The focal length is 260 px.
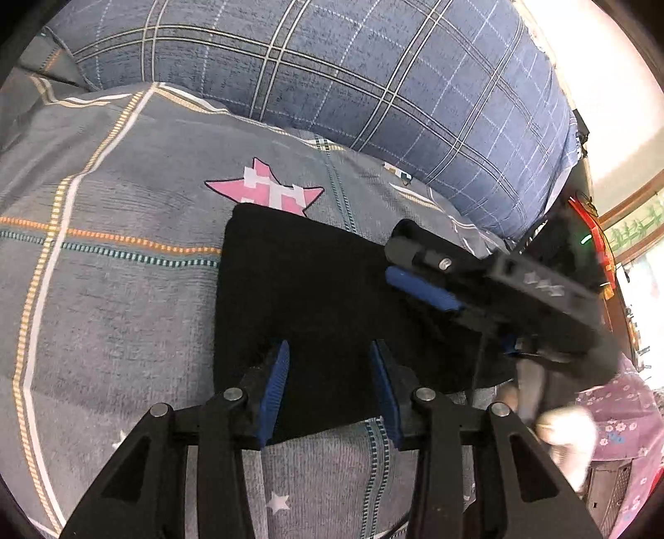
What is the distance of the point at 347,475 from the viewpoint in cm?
12.7

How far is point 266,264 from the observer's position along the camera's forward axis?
0.486ft

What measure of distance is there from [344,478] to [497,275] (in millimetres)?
148

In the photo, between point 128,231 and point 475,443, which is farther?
point 128,231

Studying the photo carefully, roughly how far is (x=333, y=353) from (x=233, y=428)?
84mm

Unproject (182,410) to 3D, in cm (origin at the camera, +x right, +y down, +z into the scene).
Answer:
(-5.3, 4.8, 7.2)

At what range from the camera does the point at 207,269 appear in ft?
0.438

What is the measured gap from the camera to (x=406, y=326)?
0.176 meters

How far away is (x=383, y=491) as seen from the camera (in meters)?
0.133

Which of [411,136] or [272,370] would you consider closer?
[272,370]

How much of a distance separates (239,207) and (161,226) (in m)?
0.055

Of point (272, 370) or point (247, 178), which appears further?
point (247, 178)

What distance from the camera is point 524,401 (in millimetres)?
112

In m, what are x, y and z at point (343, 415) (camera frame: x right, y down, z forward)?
(0.008, 0.079, 0.131)

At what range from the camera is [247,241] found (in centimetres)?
15.0

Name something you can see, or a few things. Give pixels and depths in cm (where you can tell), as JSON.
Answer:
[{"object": "large blue plaid pillow", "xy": [353, 71], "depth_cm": 23.9}, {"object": "pink floral cloth", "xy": [623, 423]}, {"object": "grey patterned bedsheet", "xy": [125, 290], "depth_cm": 10.0}]

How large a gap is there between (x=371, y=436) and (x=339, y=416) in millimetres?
39

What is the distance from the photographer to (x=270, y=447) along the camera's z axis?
0.372ft
